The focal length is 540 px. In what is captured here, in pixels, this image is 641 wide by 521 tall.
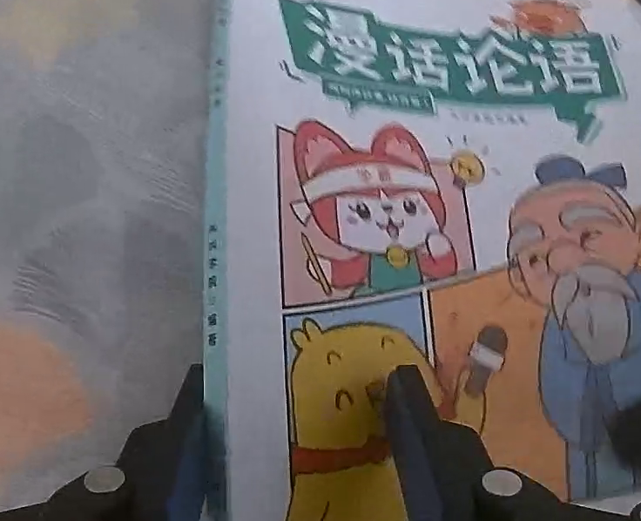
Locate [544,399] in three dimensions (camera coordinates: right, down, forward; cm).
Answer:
(6.0, 3.7, 13.1)

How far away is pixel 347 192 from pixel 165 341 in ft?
0.200

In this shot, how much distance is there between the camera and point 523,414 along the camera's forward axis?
12.8 centimetres

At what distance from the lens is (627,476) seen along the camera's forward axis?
0.128 metres

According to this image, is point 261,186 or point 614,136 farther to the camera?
point 614,136

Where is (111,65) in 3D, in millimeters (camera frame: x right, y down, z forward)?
(-67, -62, 154)

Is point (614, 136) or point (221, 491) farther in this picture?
point (614, 136)

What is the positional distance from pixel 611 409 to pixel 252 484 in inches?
4.03

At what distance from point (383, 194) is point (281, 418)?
0.066 metres

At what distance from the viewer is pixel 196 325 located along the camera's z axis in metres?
0.132

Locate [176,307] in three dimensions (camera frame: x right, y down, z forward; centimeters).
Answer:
(-3.6, 1.2, 13.3)

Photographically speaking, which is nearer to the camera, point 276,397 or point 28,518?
point 28,518

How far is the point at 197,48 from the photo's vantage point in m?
0.163

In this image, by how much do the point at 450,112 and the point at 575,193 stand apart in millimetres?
49

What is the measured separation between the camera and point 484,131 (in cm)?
16.3

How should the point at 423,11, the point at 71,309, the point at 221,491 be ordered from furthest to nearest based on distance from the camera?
the point at 423,11 → the point at 71,309 → the point at 221,491

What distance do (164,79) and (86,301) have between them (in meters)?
0.073

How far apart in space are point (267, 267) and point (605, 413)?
0.103m

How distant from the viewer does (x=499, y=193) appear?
0.505ft

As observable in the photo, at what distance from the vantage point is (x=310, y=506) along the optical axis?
0.363 ft

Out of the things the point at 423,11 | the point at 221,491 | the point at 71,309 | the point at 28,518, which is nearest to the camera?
the point at 28,518

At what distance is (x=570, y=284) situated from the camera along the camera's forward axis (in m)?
0.147

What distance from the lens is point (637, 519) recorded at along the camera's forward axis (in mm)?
69
